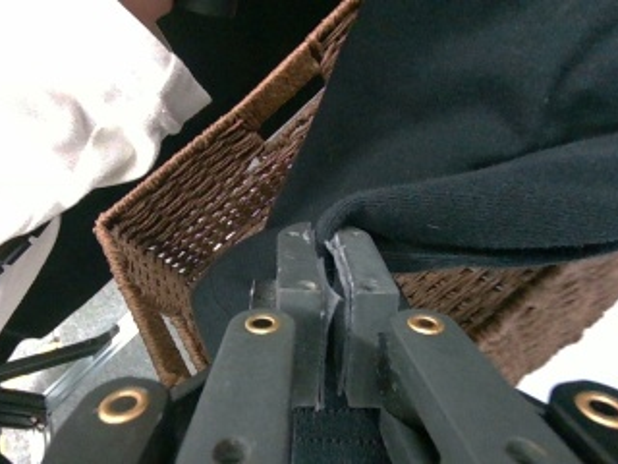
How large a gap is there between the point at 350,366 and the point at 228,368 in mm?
30

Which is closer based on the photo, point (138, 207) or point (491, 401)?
point (491, 401)

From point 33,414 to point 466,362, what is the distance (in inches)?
58.77

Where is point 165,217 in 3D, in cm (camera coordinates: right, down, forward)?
(-12.6, -1.3, 36.0)

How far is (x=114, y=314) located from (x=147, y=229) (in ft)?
3.567

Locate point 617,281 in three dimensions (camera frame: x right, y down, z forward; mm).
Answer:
(171, 27, 243)

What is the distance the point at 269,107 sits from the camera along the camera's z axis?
0.352 metres

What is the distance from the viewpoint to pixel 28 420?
117.1 cm

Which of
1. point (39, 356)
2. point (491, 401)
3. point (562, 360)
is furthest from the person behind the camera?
point (39, 356)

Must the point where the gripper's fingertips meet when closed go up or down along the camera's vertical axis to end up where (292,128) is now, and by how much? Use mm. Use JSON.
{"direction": "up", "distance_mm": 100}

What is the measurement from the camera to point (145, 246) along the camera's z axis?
1.202ft

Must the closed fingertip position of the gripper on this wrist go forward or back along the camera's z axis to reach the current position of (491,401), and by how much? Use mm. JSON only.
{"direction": "back", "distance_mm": 57}

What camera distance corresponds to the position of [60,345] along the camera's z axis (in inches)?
51.35

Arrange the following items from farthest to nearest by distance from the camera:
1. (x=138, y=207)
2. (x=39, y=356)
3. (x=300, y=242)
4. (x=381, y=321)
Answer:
(x=39, y=356) → (x=138, y=207) → (x=300, y=242) → (x=381, y=321)

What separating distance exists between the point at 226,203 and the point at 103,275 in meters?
1.075

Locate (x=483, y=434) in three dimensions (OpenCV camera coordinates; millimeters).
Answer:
(20, 24, 50)

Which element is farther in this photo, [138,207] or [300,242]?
[138,207]

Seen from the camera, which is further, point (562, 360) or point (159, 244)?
point (159, 244)

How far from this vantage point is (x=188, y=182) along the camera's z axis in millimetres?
354

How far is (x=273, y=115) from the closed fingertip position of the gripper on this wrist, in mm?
291

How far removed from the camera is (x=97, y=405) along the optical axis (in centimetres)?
5.5

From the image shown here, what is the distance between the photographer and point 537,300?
192mm

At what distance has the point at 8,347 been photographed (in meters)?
1.232

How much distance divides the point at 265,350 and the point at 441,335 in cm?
2.8

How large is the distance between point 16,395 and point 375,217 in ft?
4.789

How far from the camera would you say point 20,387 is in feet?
4.075

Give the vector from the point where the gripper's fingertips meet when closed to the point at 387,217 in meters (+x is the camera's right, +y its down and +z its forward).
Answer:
(0.019, -0.010, 0.004)
